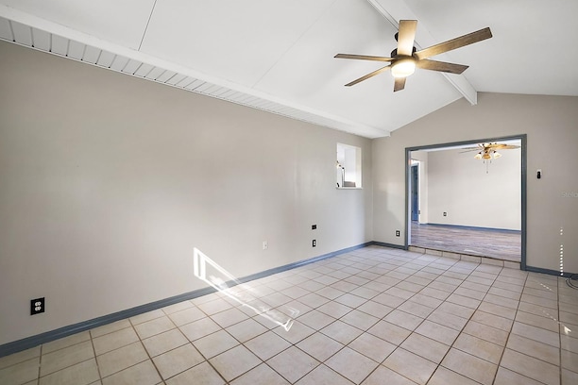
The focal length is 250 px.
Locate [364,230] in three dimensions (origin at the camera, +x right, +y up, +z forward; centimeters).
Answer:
(168, -85, 564)

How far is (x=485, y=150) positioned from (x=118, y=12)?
6671mm

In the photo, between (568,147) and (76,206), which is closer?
(76,206)

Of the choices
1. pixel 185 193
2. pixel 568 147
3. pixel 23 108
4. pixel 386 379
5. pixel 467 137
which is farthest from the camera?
pixel 467 137

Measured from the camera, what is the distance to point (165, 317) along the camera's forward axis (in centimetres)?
262

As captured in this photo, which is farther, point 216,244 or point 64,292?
point 216,244

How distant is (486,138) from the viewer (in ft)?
14.0

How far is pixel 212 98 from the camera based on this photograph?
322 cm

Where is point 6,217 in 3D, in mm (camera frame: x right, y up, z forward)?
(-2225, -197, 2037)

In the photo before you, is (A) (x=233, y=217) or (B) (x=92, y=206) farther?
(A) (x=233, y=217)

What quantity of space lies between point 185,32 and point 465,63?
3361mm

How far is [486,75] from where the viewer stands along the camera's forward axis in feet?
11.7

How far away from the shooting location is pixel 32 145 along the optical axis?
215cm

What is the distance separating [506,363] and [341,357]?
1218mm

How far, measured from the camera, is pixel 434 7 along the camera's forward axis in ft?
7.54

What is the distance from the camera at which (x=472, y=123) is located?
441 centimetres

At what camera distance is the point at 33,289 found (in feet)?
7.05

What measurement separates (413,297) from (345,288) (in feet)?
2.66

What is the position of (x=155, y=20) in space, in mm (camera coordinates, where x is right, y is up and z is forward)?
(-1074, 1387, 2076)

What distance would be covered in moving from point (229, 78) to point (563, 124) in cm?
472

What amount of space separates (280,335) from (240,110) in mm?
2753

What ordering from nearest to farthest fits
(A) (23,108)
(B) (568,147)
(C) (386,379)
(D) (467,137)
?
(C) (386,379) < (A) (23,108) < (B) (568,147) < (D) (467,137)

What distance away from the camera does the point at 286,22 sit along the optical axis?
2.32 metres
